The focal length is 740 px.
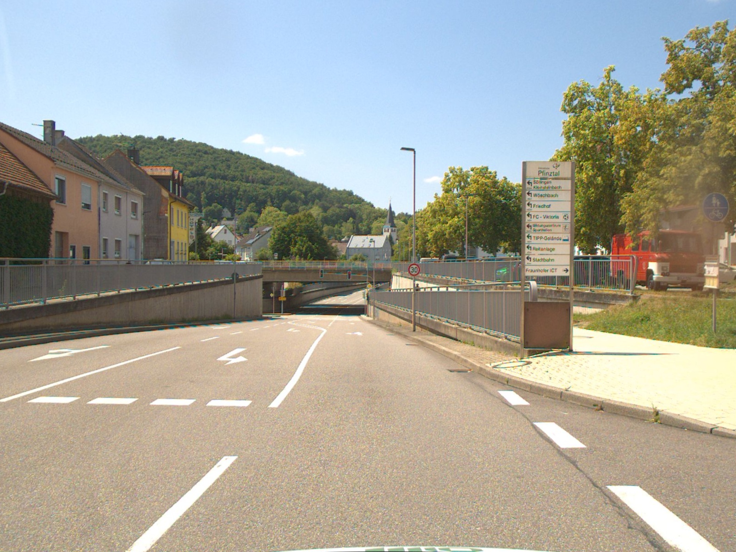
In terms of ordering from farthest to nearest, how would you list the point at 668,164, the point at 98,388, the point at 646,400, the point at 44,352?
the point at 668,164
the point at 44,352
the point at 98,388
the point at 646,400

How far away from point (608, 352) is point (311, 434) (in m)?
8.28

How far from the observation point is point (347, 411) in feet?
30.2

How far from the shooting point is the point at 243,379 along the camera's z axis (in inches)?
492

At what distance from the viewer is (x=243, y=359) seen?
16.4m

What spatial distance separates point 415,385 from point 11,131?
41538mm

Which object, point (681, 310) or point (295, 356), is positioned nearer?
point (295, 356)

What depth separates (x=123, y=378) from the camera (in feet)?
40.3

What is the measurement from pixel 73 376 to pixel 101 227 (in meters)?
40.3

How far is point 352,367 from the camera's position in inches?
589

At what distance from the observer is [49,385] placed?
36.3 feet

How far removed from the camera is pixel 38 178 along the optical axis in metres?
40.8

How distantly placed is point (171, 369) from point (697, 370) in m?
9.05

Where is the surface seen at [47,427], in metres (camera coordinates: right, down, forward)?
(-3.42, 1.54, 8.02)

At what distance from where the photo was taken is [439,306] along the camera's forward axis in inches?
1156

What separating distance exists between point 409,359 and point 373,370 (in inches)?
123

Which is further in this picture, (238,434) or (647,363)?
(647,363)

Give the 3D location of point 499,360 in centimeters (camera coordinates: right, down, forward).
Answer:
(266, 163, 1491)

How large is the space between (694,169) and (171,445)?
67.7 ft

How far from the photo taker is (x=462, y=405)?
33.0 feet

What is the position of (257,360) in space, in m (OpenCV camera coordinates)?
(-2.37, 1.74, 16.07)

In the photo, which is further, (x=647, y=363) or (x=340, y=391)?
(x=647, y=363)

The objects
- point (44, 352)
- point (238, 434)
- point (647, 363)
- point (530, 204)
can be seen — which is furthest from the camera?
point (44, 352)
